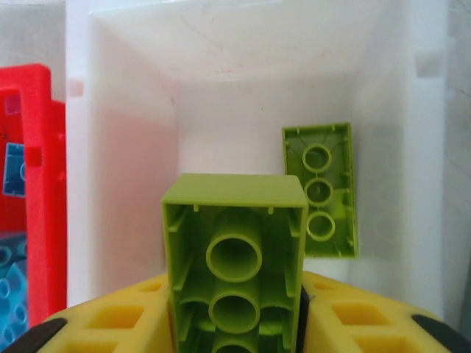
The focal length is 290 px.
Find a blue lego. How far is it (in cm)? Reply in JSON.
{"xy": [15, 169], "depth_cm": 16.9}
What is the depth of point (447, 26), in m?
0.08
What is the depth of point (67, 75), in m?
0.10
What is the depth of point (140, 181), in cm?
13.0
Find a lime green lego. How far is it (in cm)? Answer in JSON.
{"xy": [234, 228], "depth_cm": 6.9}
